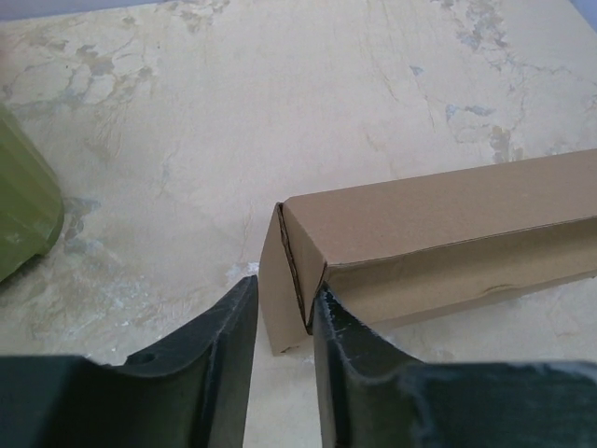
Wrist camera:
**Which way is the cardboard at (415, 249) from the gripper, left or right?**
right

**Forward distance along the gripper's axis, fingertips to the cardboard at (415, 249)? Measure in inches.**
0.3

